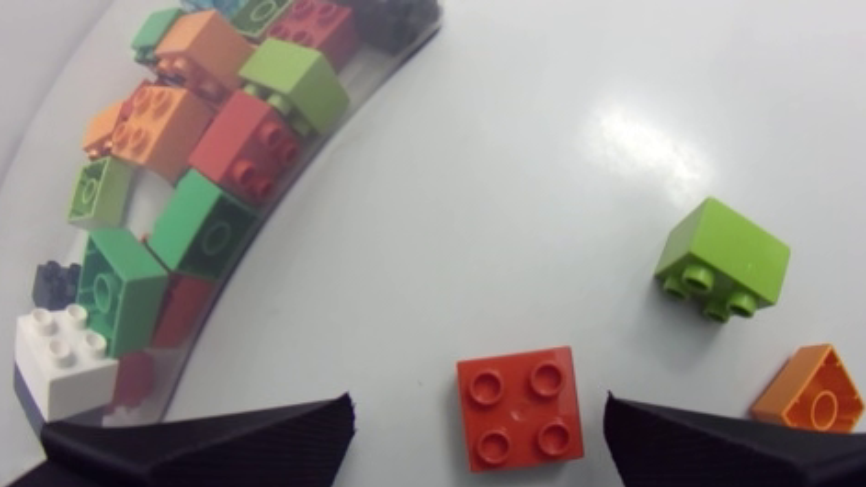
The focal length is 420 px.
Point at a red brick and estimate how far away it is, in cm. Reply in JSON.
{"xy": [523, 408], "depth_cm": 10.9}
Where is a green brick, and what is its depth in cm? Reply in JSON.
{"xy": [725, 260], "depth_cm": 9.8}
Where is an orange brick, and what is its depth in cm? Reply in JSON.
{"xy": [808, 390], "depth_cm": 10.4}
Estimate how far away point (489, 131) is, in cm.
14.2
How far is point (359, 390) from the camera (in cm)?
13.2
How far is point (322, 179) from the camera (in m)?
0.145
